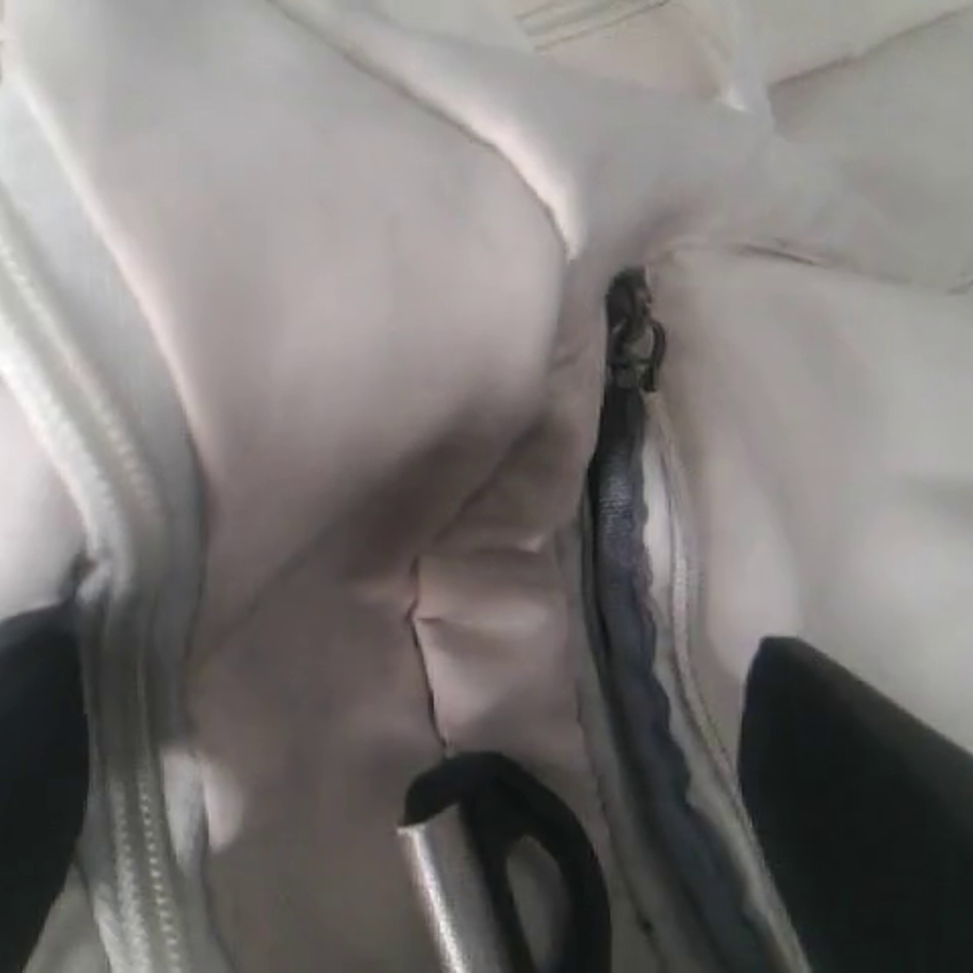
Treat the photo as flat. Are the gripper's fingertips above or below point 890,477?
below

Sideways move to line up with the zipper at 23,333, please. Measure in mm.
left: 42 millimeters

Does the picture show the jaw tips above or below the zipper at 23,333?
below

